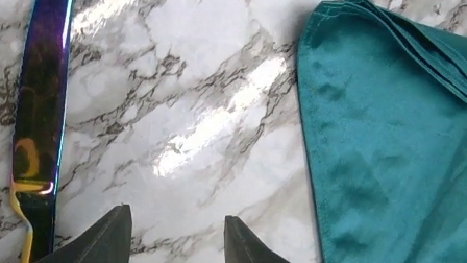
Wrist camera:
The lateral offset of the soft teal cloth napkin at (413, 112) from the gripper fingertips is 15.8 centimetres right.
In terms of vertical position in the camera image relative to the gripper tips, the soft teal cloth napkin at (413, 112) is further up.
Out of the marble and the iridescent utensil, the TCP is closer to the iridescent utensil.
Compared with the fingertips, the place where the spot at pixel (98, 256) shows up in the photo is lower.
